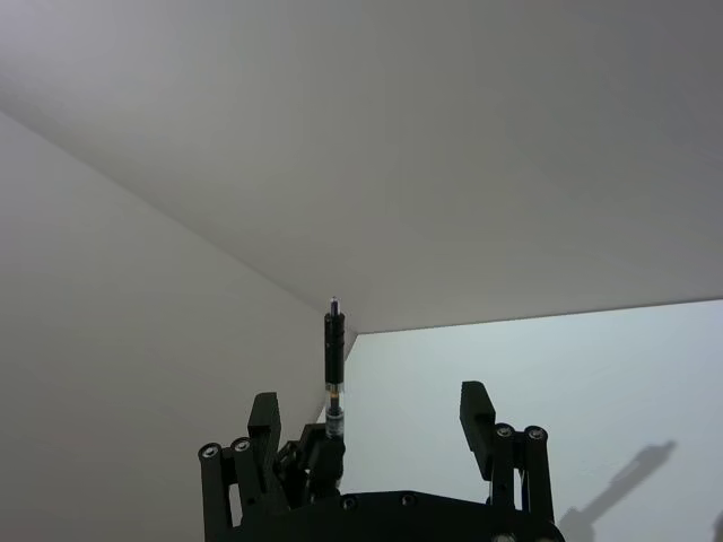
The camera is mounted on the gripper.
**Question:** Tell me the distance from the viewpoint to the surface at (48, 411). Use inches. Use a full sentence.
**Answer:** The surface at (48, 411) is at a depth of 29.6 in.

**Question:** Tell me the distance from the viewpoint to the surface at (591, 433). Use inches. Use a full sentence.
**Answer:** The surface at (591, 433) is at a depth of 17.1 in.

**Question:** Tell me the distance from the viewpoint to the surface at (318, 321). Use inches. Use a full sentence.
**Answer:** The surface at (318, 321) is at a depth of 40.9 in.

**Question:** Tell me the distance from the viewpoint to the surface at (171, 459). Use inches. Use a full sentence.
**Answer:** The surface at (171, 459) is at a depth of 32.9 in.

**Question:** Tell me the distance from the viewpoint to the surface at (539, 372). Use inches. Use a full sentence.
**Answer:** The surface at (539, 372) is at a depth of 20.7 in.

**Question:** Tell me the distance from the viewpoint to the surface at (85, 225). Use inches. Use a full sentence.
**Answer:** The surface at (85, 225) is at a depth of 32.7 in.

